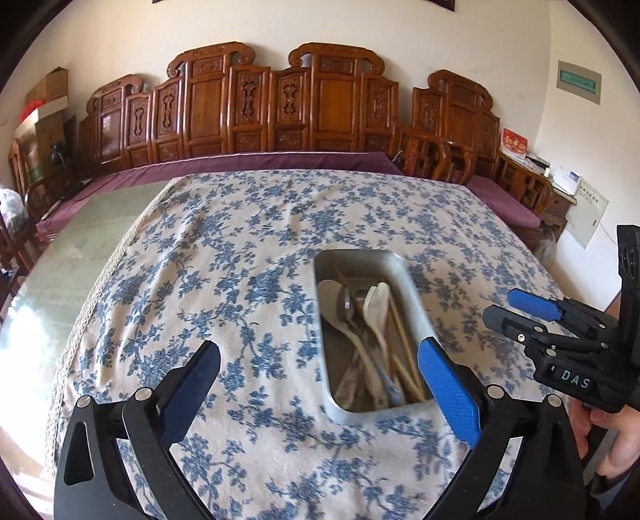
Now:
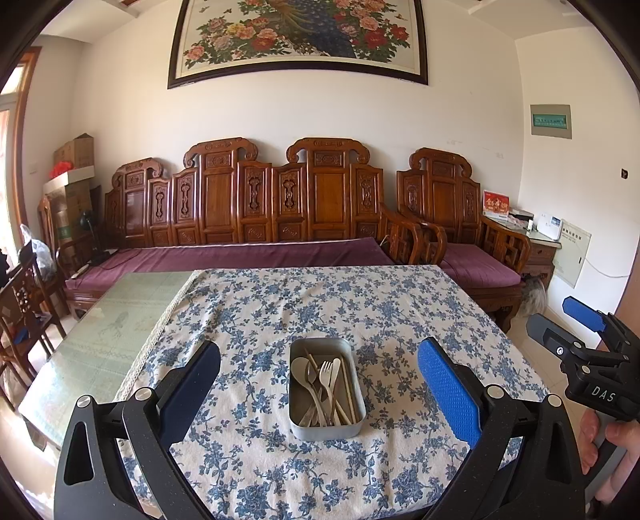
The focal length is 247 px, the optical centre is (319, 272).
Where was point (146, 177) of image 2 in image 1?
[124, 94]
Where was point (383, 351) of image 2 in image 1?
[434, 276]
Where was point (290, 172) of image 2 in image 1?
[292, 77]
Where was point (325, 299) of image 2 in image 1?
[345, 204]
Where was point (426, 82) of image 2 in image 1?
[452, 8]
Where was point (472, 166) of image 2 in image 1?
[493, 100]
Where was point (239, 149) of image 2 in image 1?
[232, 53]
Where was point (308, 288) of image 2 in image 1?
[321, 190]
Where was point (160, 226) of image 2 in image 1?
[139, 144]
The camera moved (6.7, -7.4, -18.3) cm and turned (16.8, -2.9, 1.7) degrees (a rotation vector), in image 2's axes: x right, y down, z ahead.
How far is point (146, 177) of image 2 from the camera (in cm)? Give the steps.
Same point in image 1: (124, 94)
Lens distortion: too large to triangulate
Estimated depth ≈ 134.8 cm
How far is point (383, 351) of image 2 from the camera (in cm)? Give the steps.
Same point in image 1: (434, 276)
Lens distortion: too large to triangulate
Estimated depth ≈ 53.9 cm
